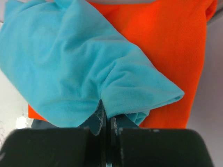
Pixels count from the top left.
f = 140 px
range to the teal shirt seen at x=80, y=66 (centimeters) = 15.2
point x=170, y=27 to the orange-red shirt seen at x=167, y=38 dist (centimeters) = 1.4
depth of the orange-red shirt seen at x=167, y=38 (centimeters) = 16.9
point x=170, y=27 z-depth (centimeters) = 16.9
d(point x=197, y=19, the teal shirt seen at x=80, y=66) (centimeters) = 14.9
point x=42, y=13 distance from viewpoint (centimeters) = 16.9
